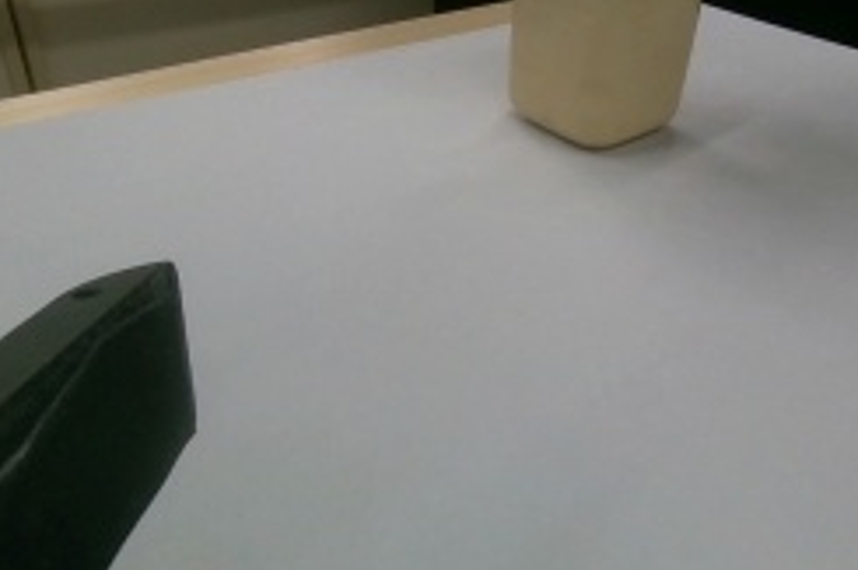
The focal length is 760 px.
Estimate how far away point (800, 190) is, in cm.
40.0
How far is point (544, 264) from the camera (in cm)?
32.6
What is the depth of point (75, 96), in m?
0.49
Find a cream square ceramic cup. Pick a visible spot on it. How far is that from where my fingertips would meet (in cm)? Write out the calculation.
Where the fingertips would meet: at (541, 288), depth ≈ 11.4 cm
Cream square ceramic cup: at (607, 1), depth ≈ 37.3 cm
Forward = object depth - fingertip depth = 37.3 - 11.4 = 25.9 cm
Right of the fingertips ≈ 5.5 cm
Down from the fingertips ≈ -12.4 cm
Straight-line distance = √(forward² + right² + down²) = √(25.9² + 5.5² + (-12.4)²) = 29.2 cm
